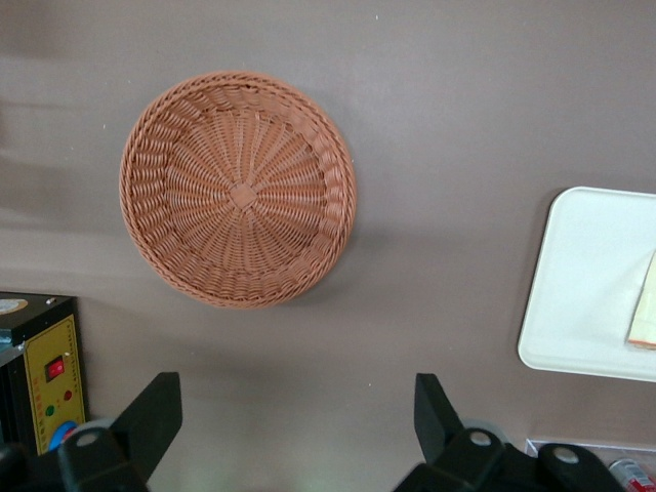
**Question:** How deep is the shallow round reddish-brown wicker basket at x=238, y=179 relative to the fingertips, in the gripper's pointing direction (centimetres)? Answer in JSON.
**Answer:** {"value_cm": 38}

**Question:** The shallow round reddish-brown wicker basket is on the left or the right of the end effector? Answer in JSON.
**Answer:** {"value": "left"}

**Question:** Using the camera on my hand, how far up or down is the shallow round reddish-brown wicker basket from where I point (centimetres)? Answer in JSON. Count up as positive.
**Answer:** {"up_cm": 9}

